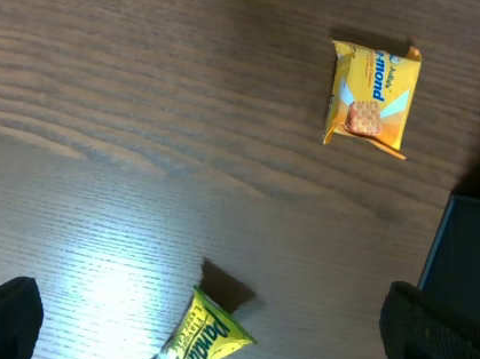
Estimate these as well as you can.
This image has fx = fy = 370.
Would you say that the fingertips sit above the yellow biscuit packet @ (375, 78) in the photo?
No.

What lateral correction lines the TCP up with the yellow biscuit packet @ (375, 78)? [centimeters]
Maybe 10.9cm to the right.

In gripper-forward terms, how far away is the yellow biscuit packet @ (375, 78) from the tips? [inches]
I'd say 6.8in.

